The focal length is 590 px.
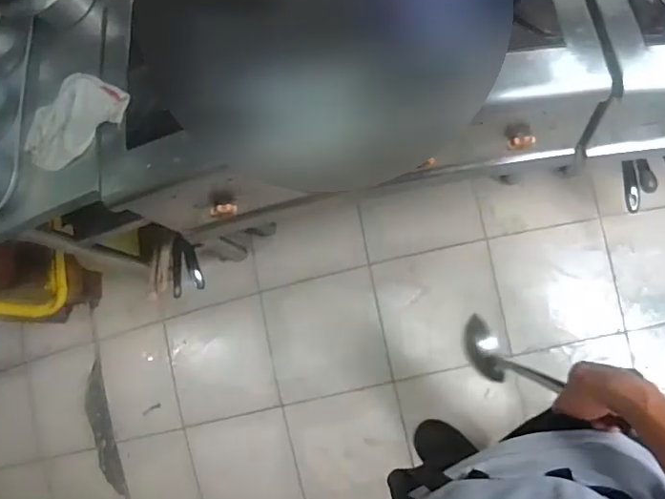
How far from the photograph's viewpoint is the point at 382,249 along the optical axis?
150.2 cm

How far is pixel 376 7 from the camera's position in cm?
84.5

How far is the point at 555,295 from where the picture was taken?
1.404 m

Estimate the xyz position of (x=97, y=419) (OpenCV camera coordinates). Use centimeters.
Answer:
(-72.9, 46.3, 162.7)

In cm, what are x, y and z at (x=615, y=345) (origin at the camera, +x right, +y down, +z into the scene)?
(70.6, 22.9, 134.1)

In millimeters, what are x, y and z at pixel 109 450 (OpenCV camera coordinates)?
(-696, 550, 1605)

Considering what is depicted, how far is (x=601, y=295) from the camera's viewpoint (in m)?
1.380

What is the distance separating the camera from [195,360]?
5.219 feet

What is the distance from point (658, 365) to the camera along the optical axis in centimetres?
130.4

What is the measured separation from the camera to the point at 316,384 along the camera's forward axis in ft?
4.904

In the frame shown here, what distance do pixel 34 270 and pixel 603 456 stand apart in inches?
55.93

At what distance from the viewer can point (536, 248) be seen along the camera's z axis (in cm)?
143.4

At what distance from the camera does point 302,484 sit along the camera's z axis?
144.0cm
